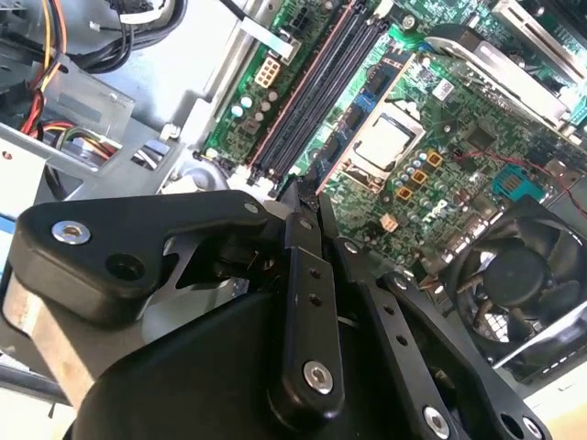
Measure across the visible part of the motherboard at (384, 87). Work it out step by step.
Physical size ≈ 24.7 cm
Opposite edges: (273, 25), (564, 188)
Size in the image = √((564 - 273)² + (188 - 25)²) = 334 px
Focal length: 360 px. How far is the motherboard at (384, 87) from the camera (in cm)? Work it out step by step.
Distance from the camera = focal length × physical size / size in the image = 360 × 24.7 / 334 = 26.6 cm
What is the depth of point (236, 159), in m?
0.299
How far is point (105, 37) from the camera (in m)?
0.261
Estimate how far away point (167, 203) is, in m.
0.093
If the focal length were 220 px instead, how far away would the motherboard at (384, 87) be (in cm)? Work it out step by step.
Distance from the camera = focal length × physical size / size in the image = 220 × 24.7 / 334 = 16.3 cm
